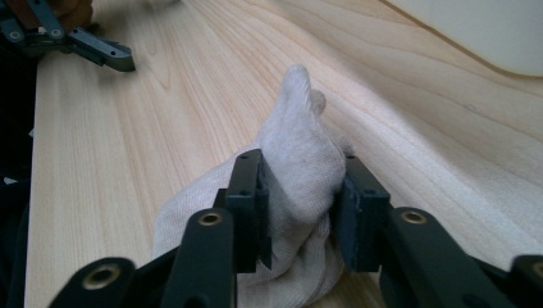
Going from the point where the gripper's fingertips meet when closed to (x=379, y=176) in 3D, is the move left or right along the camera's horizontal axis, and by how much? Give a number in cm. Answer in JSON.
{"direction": "right", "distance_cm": 3.4}

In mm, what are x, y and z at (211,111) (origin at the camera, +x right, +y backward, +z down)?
(-35, -164, -25)

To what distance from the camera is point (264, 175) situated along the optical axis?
3.44 inches

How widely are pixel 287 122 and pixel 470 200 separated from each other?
69mm

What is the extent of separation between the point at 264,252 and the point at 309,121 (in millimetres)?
41

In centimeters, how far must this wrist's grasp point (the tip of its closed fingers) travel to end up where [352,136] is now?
3.3

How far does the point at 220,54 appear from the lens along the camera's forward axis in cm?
18.6

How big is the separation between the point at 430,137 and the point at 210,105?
0.117 metres

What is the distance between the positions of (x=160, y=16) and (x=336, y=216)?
0.807 feet

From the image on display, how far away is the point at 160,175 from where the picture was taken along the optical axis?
0.157 metres

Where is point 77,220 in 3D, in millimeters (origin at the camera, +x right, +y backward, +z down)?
(-117, -167, 40)

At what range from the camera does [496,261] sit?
8.6 cm

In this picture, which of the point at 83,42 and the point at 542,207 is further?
the point at 83,42

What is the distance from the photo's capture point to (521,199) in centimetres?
9.0

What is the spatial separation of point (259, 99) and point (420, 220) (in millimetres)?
110

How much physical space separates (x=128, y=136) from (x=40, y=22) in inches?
3.87

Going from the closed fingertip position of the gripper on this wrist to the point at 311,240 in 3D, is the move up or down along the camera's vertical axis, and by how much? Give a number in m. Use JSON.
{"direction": "down", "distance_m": 0.020}

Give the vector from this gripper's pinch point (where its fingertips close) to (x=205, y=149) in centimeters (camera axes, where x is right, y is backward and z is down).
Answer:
(-4.5, -4.0, -0.9)

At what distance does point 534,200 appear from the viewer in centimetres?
8.9

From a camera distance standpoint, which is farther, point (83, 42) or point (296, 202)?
point (83, 42)

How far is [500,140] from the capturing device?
0.329 ft

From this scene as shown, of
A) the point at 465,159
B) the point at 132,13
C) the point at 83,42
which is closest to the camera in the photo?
the point at 465,159

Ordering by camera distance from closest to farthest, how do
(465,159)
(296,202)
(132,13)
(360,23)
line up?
(296,202), (465,159), (360,23), (132,13)

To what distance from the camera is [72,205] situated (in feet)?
0.573

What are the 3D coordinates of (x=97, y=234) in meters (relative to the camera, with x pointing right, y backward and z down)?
(-0.097, -0.155, 0.045)

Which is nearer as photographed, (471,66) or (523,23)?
(523,23)

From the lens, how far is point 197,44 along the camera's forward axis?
203mm
